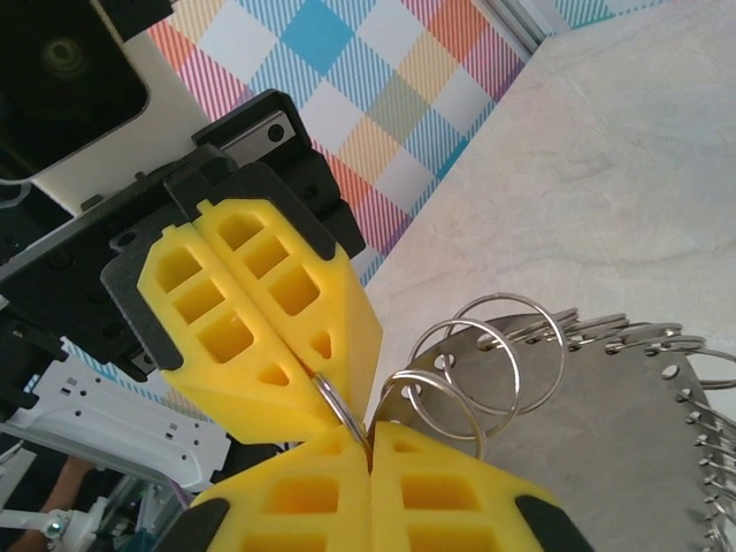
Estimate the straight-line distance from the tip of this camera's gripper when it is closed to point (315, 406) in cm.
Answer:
1.4

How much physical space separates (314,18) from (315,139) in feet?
0.594

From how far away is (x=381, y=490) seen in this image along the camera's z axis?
0.065 m

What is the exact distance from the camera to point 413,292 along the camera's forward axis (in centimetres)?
64.9

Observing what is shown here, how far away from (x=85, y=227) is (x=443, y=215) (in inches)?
24.43

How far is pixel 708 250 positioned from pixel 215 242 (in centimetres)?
38.1

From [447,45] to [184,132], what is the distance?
750 millimetres

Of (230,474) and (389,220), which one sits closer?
(230,474)

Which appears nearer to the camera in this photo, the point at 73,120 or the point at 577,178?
the point at 73,120

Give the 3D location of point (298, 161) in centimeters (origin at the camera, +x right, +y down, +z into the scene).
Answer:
(-2.3, -4.1, 16.1)

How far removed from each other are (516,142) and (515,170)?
65 mm

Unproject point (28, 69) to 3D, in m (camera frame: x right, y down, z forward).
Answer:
(-0.070, -0.043, 0.094)

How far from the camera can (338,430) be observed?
0.087m

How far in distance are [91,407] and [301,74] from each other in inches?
21.91

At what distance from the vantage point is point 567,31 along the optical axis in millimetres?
730

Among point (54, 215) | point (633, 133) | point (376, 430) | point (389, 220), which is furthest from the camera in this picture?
point (389, 220)

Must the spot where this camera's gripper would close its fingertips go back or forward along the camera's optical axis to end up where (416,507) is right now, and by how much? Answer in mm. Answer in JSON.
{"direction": "back", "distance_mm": 20}

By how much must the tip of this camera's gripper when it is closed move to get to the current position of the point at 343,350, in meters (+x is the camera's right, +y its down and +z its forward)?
(-0.006, -0.019, 0.005)

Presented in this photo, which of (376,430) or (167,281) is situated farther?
(167,281)

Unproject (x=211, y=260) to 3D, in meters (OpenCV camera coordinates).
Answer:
(-0.037, -0.004, 0.110)

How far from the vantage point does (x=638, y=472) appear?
15.3cm

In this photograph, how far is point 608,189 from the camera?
459mm

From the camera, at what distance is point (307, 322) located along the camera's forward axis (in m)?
0.101

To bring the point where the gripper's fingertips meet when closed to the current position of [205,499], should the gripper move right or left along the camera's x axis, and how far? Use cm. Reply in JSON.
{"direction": "left", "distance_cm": 2.4}

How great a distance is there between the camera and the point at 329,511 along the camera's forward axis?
72 millimetres

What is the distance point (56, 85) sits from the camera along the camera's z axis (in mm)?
99

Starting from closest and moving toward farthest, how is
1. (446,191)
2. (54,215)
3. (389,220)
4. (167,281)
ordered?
(167,281), (54,215), (446,191), (389,220)
